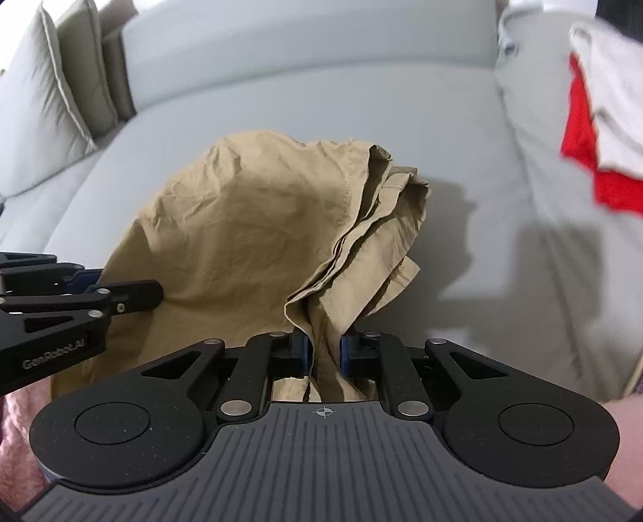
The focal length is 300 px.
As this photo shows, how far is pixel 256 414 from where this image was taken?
0.196ft

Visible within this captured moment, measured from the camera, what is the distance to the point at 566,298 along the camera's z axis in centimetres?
23.3

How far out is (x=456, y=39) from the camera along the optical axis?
0.41 metres

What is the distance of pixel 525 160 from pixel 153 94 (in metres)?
0.85

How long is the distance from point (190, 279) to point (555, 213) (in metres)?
0.39

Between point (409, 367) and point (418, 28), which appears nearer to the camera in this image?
point (409, 367)

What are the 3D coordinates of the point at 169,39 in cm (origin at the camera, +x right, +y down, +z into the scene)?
(-38.5, -56.4, 49.2)

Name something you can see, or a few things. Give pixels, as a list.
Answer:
- pink rug [20,433]

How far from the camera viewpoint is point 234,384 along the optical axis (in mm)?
70

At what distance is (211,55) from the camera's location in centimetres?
51.6

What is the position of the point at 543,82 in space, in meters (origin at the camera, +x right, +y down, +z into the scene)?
(0.367, -0.316, 0.329)

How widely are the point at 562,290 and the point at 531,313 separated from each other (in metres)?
0.05

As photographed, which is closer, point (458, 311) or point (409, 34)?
point (458, 311)

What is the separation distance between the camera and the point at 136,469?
0.124 feet

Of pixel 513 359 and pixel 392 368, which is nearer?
pixel 392 368

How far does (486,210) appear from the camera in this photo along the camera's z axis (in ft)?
1.03

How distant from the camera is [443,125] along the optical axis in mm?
414

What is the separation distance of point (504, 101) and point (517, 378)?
528 mm
